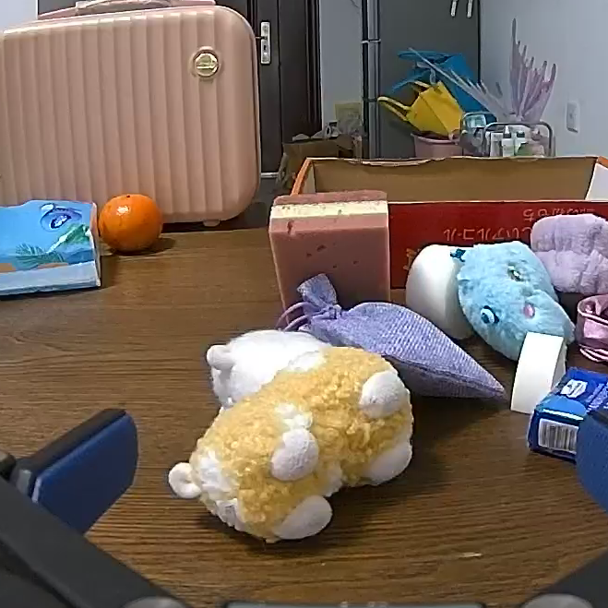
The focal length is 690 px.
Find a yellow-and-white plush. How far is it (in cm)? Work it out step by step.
Position in the image: (328, 425)
Edges: (256, 391), (330, 496)
Apparent size = √((330 - 256)² + (496 - 391)²) = 128 px
True size ≈ 5.1 cm
Distance = focal length × true size / apparent size = 690 × 5.1 / 128 = 27.5 cm
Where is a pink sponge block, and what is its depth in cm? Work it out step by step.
Position in the image: (318, 233)
Edges: (273, 251), (388, 247)
Apparent size = √((388 - 273)² + (251 - 247)²) = 115 px
True size ≈ 6.8 cm
Distance = focal length × true size / apparent size = 690 × 6.8 / 115 = 40.8 cm
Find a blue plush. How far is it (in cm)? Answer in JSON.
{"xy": [508, 296], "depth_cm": 39.1}
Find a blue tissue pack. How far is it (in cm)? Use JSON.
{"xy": [31, 246], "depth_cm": 51.8}
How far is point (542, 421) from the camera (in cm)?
30.6
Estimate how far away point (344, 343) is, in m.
0.339
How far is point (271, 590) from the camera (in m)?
0.231
